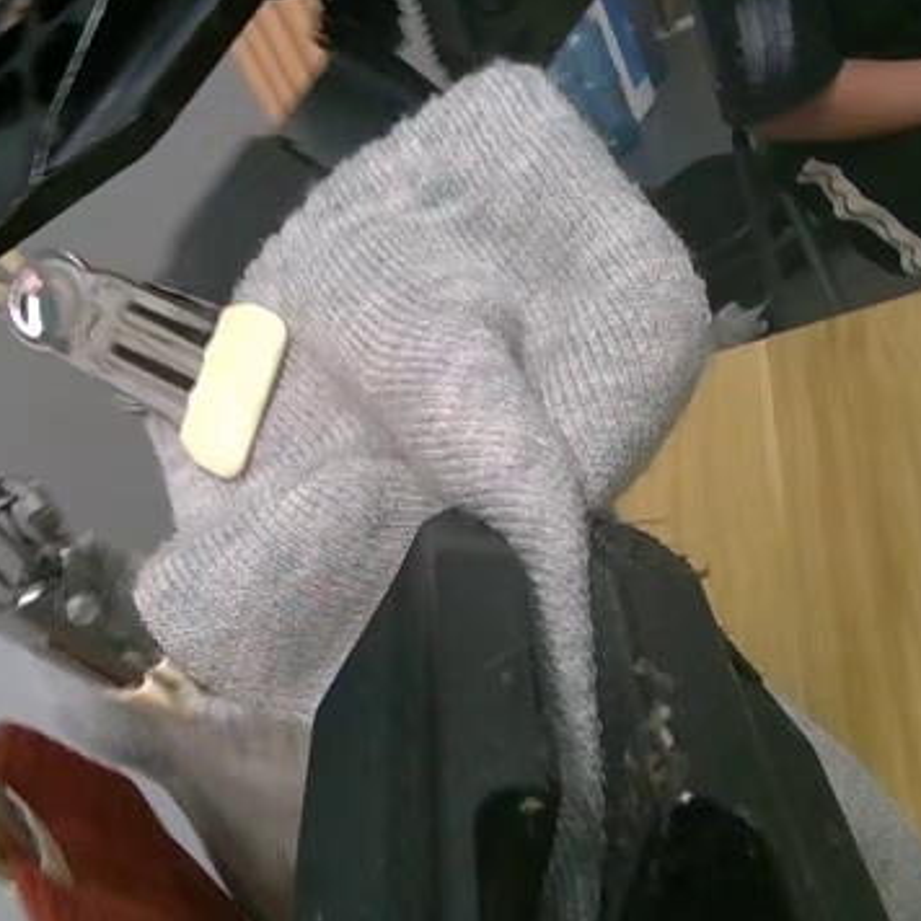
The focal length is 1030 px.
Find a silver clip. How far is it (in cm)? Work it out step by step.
Location: (122, 332)
Endpoints: (88, 372), (122, 277)
Apparent size = sqrt((122 - 88)**2 + (372 - 277)**2) = 101 px
Actual size ~ 1.3 cm
Distance = focal length * actual size / apparent size = 1030 * 1.3 / 101 = 13.3 cm
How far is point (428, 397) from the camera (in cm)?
9.7
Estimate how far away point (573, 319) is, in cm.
10.2
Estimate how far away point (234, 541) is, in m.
0.106
